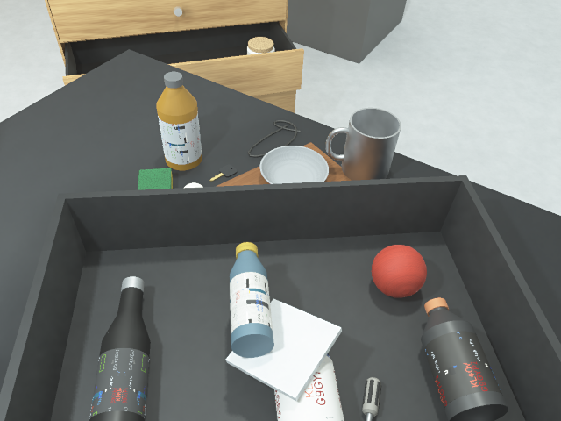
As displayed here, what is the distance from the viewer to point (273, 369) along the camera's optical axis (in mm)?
550

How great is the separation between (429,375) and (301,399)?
20.1 cm

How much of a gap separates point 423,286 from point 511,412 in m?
0.202

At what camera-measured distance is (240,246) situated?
25.53 inches

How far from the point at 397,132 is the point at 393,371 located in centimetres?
39.8

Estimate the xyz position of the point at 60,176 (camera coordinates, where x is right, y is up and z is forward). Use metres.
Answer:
(-0.398, 0.061, 0.868)

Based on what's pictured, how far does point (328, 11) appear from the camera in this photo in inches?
98.71

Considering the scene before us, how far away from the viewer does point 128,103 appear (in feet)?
3.386

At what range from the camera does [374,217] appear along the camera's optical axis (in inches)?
30.21

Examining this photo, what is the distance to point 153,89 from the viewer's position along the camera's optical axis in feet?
3.521

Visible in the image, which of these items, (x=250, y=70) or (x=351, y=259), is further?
(x=250, y=70)

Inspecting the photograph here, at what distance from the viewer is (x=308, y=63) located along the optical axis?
8.470 feet

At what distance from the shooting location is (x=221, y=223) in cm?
73.7

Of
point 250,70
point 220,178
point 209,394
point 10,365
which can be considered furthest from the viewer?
point 250,70

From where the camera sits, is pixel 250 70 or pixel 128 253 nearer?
pixel 128 253

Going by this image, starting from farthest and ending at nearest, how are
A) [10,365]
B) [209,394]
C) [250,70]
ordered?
[250,70], [209,394], [10,365]

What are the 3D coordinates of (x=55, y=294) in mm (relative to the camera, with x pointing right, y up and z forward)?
(-286, -106, 611)

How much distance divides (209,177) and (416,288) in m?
0.420

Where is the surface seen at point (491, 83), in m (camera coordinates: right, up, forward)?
(1.106, 0.665, 2.523)

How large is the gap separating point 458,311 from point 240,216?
1.151 ft

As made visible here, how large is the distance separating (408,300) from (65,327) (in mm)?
484

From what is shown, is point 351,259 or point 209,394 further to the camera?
point 351,259

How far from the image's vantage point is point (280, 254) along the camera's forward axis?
76.3 cm
